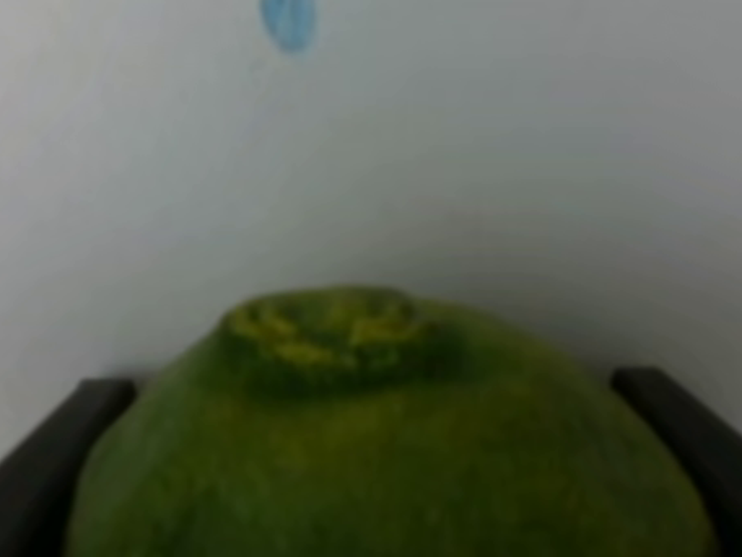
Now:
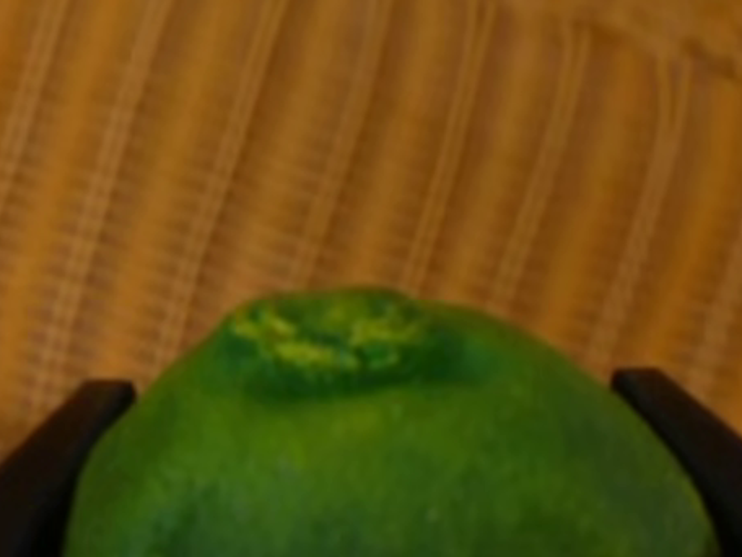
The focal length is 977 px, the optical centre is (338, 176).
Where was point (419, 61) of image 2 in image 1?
out of view
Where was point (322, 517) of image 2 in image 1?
moved
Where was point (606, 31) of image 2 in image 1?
out of view
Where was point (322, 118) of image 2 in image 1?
out of view
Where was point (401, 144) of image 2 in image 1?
out of view
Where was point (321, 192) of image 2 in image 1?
out of view
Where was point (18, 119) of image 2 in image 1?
out of view
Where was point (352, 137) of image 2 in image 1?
out of view
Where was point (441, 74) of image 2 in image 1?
out of view
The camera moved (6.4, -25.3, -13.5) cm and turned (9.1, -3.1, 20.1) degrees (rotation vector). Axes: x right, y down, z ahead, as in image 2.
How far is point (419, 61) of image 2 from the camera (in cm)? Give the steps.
Match in image 1: out of view, so can't triangulate
Estimated depth ~ 23.9 cm
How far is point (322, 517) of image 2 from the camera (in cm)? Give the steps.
Match in image 1: it moved, so can't triangulate
Estimated depth ~ 8.1 cm
